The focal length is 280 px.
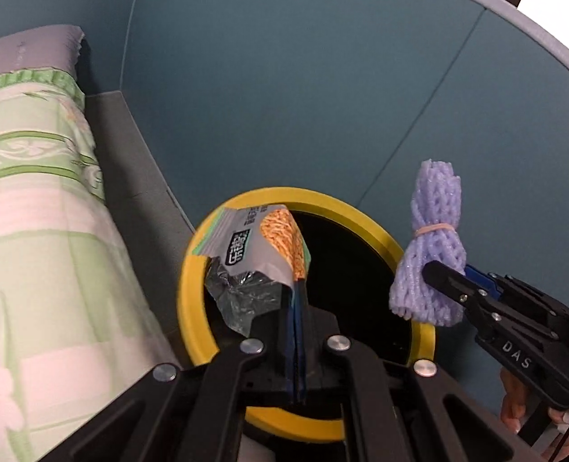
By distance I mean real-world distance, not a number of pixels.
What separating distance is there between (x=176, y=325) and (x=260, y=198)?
573 millimetres

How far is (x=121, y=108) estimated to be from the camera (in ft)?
3.77

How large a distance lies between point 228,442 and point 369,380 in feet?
0.13

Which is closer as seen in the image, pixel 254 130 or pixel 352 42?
pixel 352 42

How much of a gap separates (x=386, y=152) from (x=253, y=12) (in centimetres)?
38.6

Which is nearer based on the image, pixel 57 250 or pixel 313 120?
pixel 57 250

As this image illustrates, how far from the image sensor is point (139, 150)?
1.02 metres

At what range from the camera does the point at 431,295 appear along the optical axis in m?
0.17

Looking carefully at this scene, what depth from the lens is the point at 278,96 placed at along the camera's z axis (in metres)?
0.45

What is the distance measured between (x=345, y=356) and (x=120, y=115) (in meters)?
1.47

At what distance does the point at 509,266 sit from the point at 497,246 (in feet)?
0.10

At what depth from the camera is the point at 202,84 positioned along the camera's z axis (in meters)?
0.61

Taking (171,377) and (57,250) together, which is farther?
(57,250)

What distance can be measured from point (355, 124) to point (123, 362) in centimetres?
39.0

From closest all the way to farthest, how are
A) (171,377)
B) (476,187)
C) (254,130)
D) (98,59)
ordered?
1. (171,377)
2. (476,187)
3. (254,130)
4. (98,59)

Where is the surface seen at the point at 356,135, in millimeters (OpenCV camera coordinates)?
(101, -136, 366)

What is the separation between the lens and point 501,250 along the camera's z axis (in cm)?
26.0

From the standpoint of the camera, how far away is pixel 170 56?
0.71 m

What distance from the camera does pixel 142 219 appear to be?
845 millimetres

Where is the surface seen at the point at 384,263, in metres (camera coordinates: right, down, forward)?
(0.126, 0.041, 0.330)

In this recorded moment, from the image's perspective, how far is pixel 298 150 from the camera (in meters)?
0.46

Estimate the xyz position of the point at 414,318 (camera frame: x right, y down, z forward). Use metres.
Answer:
(0.087, 0.060, 0.165)

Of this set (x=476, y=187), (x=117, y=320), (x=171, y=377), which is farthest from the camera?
(x=476, y=187)
